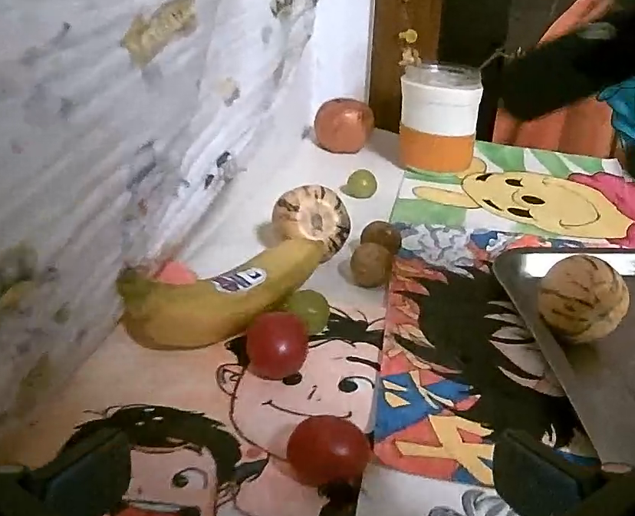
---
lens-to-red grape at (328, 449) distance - 21 centimeters.
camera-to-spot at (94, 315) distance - 23 centimeters.
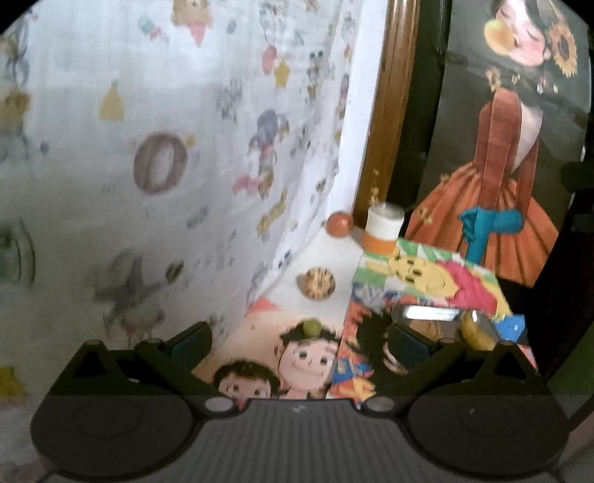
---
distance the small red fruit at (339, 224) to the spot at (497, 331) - 43 centimeters.
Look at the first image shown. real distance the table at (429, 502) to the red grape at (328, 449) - 4 centimeters.
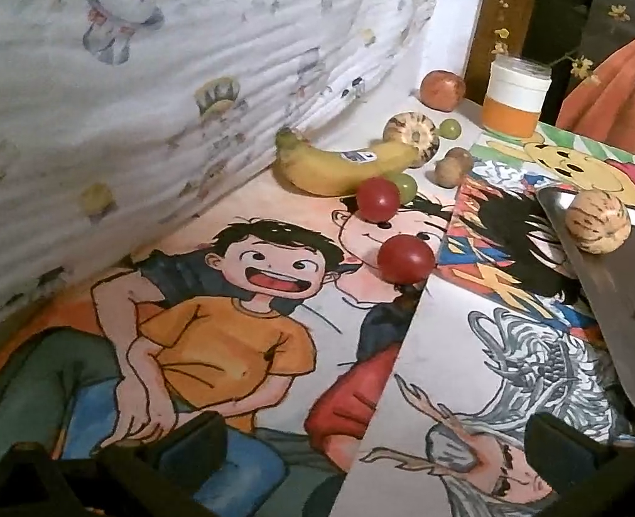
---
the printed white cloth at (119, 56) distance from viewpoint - 16 centimeters.
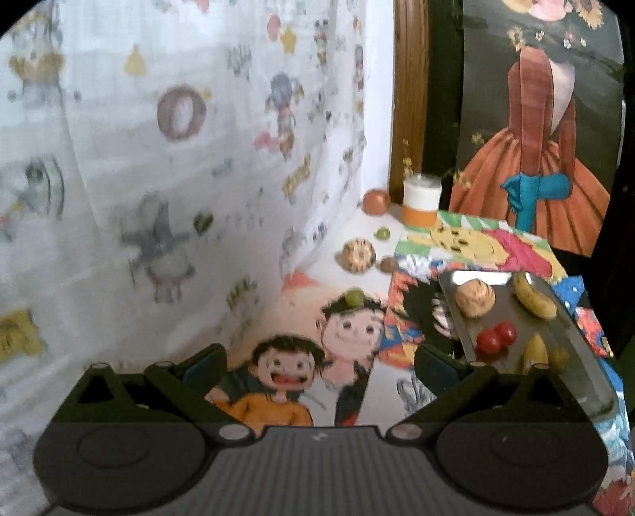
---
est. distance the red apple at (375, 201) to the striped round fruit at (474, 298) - 37 centimeters.
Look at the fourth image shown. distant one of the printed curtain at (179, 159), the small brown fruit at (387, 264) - The small brown fruit.
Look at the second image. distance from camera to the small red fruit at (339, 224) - 65 centimeters.
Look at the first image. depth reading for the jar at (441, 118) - 55 centimeters.
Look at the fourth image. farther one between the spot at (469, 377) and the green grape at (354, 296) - The green grape at (354, 296).
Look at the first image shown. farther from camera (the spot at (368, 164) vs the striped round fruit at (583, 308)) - The spot at (368, 164).
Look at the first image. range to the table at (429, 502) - 20 centimeters.
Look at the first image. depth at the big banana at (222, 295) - 28 centimeters.
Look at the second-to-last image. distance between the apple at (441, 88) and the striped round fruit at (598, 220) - 37 centimeters.
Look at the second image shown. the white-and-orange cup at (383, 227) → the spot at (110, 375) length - 58 centimeters.
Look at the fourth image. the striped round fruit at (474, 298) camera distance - 34 centimeters.
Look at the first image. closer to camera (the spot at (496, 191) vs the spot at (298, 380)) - The spot at (298, 380).
